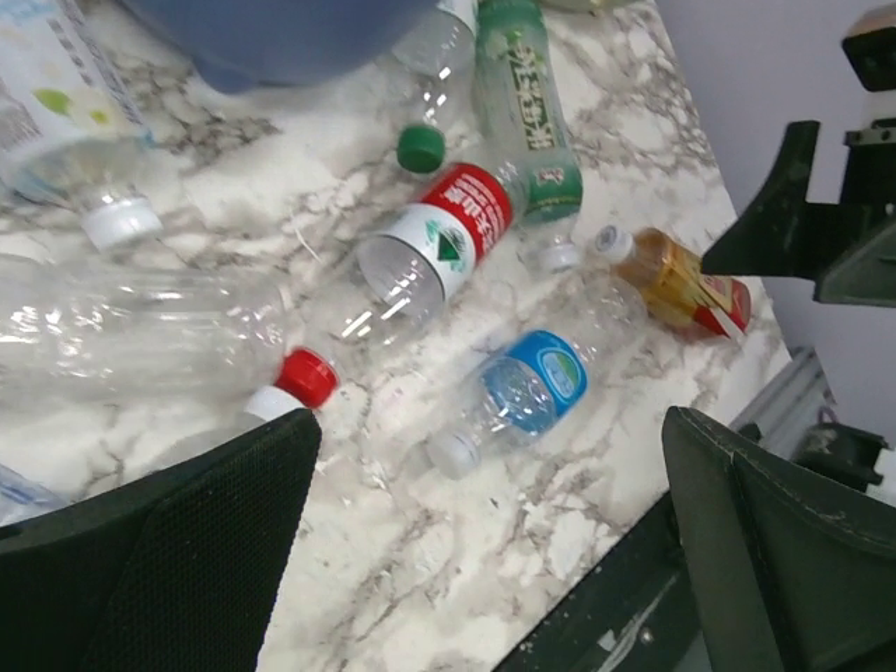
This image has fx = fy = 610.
If the aim is to nudge the red cap at pixel 308,378 so it ends up nearer the blue-labelled bottle at pixel 531,384, should the gripper contact the red cap at pixel 308,378 on its left or right side from the camera's perspective?
left
Reading the picture like a line of English text, which of the red cap at pixel 308,378 or the blue-labelled bottle at pixel 531,384 would you reach last?
the blue-labelled bottle
